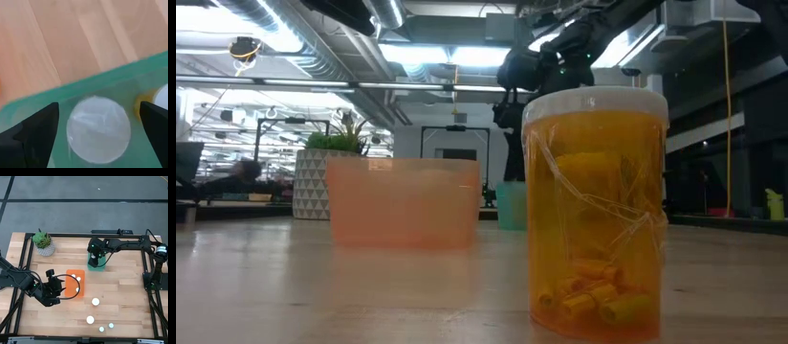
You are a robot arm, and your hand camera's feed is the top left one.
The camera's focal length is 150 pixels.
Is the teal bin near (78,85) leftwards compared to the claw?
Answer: Yes
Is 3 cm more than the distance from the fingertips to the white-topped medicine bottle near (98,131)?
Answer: Yes
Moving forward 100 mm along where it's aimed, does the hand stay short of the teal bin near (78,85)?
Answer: No
